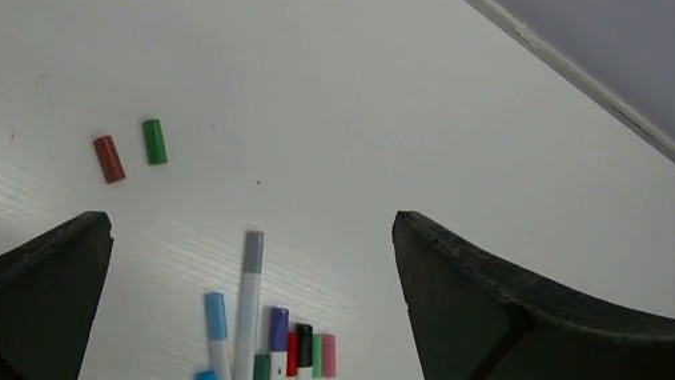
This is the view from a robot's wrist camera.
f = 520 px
Work out how far left or right the red cap located at (292, 336) is from the claw. Use m.
right: 0.021 metres

What is the remaining forward travel for the fingers to reach the white pen located at (250, 279) (m)?
0.090 metres

What's the along-axis gap between the gripper tips and the green cap located at (262, 362) (m)?
0.041 metres

